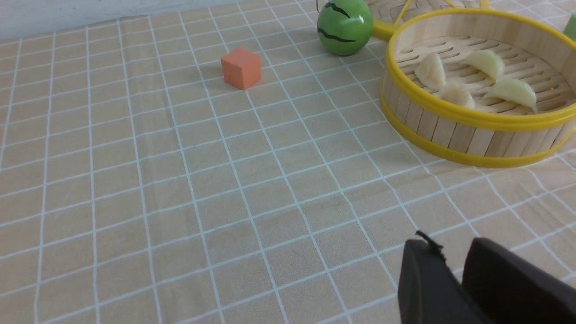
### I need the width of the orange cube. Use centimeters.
Approx. 5.0 centimetres

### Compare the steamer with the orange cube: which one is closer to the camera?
The steamer

